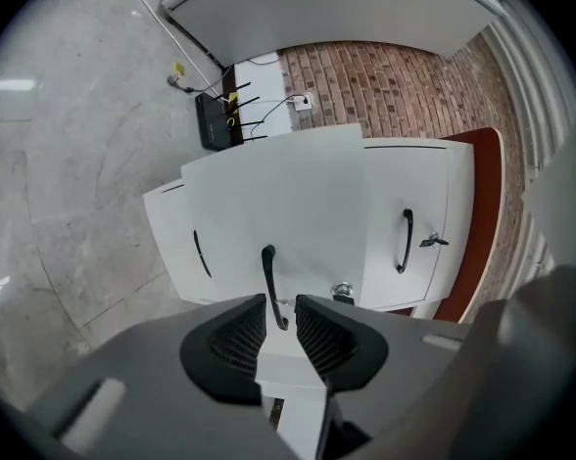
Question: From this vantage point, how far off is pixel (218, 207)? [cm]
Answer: It's about 14.3cm away.

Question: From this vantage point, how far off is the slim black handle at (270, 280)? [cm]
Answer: It's about 13.7cm away.

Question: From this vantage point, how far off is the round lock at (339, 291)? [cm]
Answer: It's about 14.5cm away.

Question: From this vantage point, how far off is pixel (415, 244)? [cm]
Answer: It's about 21.5cm away.

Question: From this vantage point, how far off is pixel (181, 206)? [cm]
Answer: It's about 27.1cm away.

